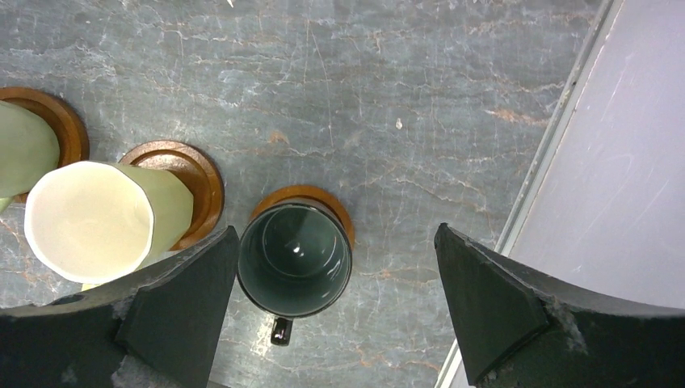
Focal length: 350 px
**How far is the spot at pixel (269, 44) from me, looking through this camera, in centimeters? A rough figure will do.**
34 cm

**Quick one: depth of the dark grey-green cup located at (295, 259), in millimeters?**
354 mm

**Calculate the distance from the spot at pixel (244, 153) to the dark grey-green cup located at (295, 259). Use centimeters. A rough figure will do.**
12 cm

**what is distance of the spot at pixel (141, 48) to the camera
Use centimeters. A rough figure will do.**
34 cm

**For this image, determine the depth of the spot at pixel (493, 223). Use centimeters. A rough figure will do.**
37 cm

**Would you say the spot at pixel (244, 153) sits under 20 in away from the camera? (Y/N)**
Y

